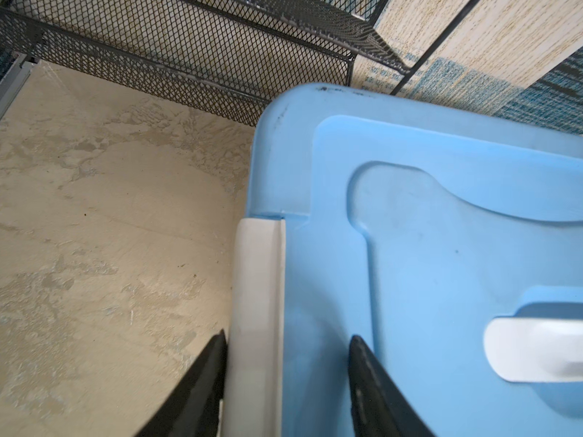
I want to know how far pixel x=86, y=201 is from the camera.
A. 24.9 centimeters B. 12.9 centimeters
A
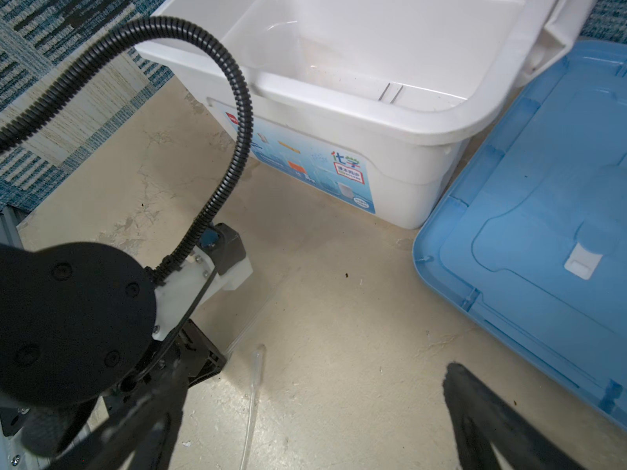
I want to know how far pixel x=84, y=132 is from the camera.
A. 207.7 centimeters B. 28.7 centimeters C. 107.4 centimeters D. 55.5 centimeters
D
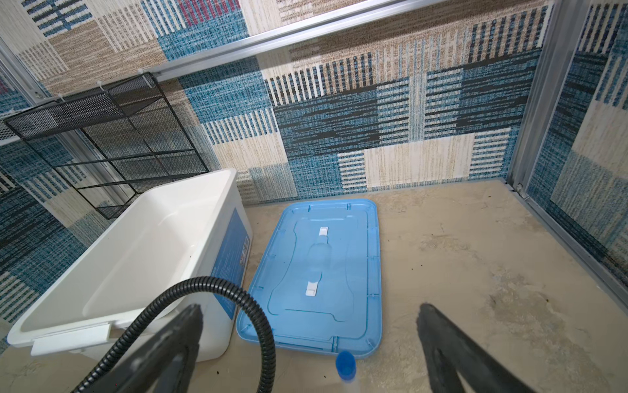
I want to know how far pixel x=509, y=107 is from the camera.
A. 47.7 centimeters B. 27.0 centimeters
A
